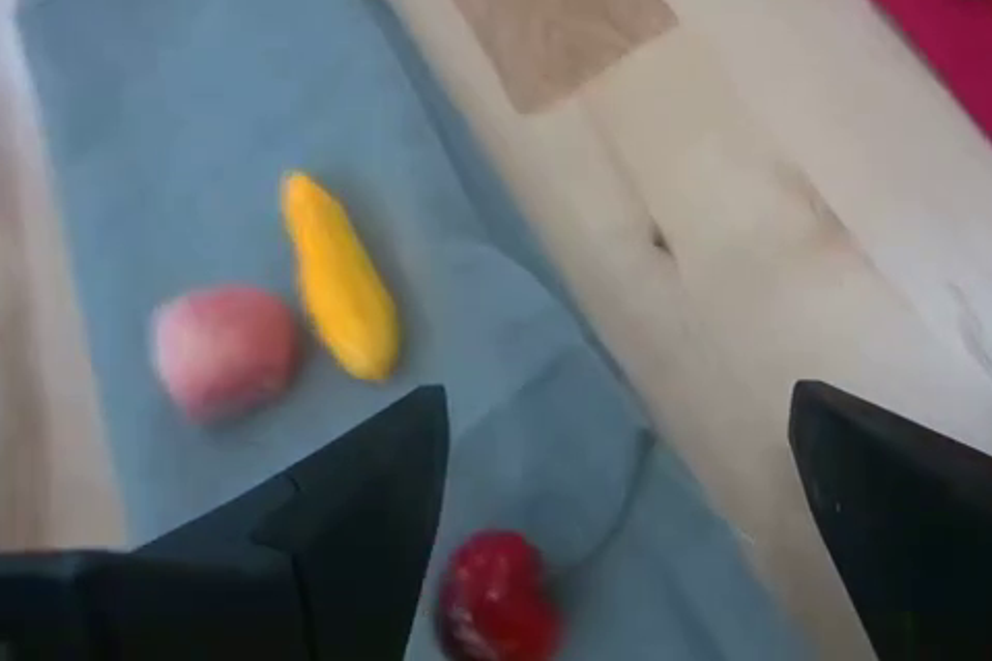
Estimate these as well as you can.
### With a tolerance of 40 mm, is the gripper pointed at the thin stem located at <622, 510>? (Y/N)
Y

